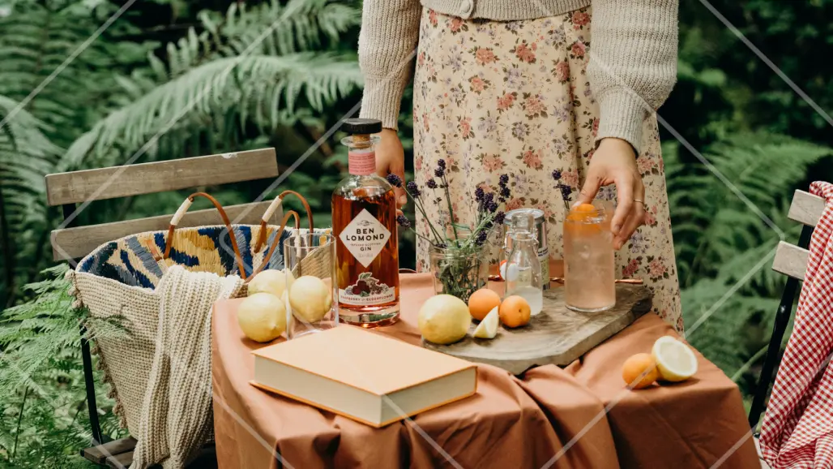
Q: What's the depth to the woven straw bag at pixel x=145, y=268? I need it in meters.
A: The woven straw bag at pixel x=145, y=268 sits 2.344 m from the camera.
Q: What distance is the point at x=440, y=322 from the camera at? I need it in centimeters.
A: The point at x=440, y=322 is at a depth of 155.8 cm.
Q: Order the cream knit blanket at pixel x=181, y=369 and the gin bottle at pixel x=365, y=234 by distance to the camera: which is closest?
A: In this photo, of the cream knit blanket at pixel x=181, y=369 and the gin bottle at pixel x=365, y=234, the one closer to the camera is the gin bottle.
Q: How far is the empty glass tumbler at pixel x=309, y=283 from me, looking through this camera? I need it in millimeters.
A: In camera coordinates, the empty glass tumbler at pixel x=309, y=283 has a depth of 1604 mm.
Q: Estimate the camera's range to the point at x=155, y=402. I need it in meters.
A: The point at x=155, y=402 has a depth from the camera of 2.056 m.
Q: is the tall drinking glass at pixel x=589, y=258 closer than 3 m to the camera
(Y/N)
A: Y
